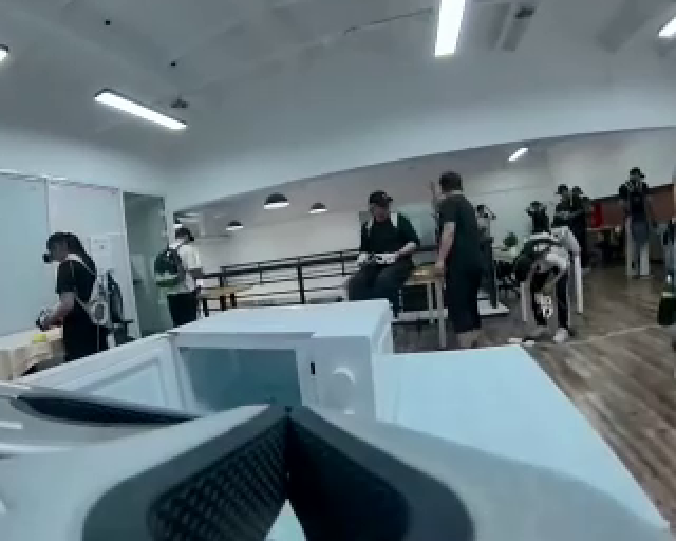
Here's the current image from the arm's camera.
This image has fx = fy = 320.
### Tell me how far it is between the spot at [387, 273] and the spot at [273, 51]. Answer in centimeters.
292.7 centimeters

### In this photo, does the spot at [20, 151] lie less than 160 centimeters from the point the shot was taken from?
no

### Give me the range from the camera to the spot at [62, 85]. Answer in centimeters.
251.8 centimeters

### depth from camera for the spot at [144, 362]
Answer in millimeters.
543 millimeters

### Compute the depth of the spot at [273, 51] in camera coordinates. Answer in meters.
3.280 meters

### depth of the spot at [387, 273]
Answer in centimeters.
292.6 centimeters

